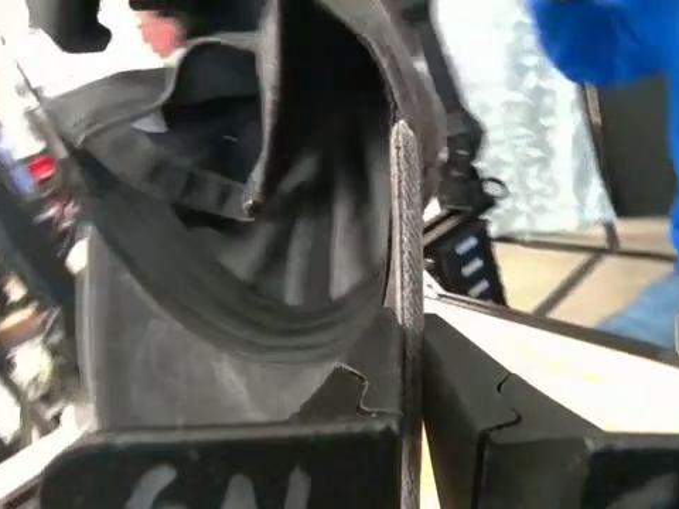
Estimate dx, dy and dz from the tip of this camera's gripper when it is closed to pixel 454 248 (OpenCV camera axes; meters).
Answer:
(0.178, -0.031, 0.663)

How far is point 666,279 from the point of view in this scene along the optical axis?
605 millimetres

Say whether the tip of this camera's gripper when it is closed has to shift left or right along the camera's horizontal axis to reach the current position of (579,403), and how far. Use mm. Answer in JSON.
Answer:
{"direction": "right", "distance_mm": 183}

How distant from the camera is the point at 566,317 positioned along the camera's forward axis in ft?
6.04

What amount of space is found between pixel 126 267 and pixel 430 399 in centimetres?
14.4

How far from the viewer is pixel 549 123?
2257 millimetres

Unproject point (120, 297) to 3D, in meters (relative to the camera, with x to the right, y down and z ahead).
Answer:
(-0.084, 0.017, 0.184)

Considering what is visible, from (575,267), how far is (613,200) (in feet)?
1.41

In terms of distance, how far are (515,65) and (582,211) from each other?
83.6 centimetres

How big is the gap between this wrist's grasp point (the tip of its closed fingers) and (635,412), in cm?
33.1

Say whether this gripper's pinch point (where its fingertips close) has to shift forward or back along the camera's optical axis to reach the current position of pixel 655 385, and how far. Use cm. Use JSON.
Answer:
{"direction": "forward", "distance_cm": 24.5}

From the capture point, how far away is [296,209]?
19.3cm

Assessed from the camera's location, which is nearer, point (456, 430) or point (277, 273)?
point (456, 430)

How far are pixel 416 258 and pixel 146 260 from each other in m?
0.13

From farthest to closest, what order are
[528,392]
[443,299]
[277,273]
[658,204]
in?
[658,204]
[443,299]
[277,273]
[528,392]

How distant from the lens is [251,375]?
0.562ft

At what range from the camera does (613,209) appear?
2245 mm

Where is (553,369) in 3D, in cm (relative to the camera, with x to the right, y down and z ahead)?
(20.3, 10.9, 41.4)

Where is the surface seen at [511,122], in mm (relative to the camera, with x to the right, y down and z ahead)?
(926, -711, 2388)

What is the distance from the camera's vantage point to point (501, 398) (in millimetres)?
64

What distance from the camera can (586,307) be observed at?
6.060ft

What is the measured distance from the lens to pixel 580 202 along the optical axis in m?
2.32

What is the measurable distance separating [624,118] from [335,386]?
2.46 m

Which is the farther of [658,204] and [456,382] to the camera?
[658,204]

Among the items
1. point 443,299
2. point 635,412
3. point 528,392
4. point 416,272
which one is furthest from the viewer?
point 443,299

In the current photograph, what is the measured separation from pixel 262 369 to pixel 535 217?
264.1cm

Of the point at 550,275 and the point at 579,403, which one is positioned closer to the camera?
the point at 579,403
